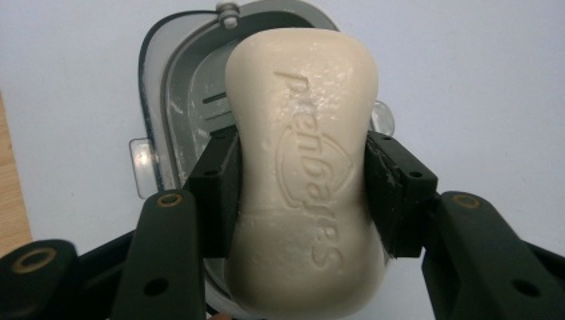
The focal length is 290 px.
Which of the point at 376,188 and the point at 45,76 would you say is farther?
the point at 45,76

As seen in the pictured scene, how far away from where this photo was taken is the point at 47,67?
15.7cm

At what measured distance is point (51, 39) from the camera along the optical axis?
159mm

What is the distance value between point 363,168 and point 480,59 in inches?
5.65

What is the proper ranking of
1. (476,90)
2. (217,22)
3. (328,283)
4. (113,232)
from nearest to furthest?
1. (328,283)
2. (217,22)
3. (113,232)
4. (476,90)

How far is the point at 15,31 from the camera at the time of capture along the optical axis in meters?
0.158

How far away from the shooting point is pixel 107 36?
161 mm

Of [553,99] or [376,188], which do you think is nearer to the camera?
[376,188]

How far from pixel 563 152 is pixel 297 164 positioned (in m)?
0.185

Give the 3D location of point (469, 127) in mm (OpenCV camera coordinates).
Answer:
(110, -19, 167)

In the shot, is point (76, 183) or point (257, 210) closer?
point (257, 210)

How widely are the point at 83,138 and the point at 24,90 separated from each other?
0.042 m

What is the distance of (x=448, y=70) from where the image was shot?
172mm

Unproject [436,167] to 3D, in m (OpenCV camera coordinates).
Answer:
(0.088, 0.004, 0.163)

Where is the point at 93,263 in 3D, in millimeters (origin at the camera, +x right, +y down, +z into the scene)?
(-41, 23, 63)

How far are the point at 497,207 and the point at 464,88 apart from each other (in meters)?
0.071

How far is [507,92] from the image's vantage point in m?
0.172

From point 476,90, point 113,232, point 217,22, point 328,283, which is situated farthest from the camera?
point 476,90

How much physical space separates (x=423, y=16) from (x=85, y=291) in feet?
0.680

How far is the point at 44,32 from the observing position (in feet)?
0.523

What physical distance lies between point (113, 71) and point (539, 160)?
0.248 meters

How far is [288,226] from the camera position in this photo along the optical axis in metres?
0.076

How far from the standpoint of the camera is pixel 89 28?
0.528ft
